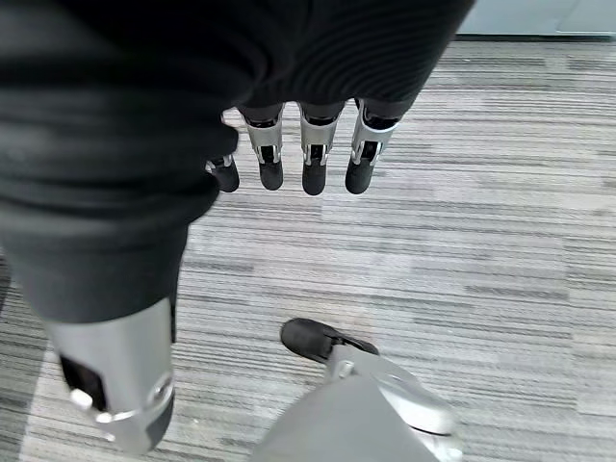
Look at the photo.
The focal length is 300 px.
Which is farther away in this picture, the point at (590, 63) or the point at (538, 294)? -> point at (590, 63)
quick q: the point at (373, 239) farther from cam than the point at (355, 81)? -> yes
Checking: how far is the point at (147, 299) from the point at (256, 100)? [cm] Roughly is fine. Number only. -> 7
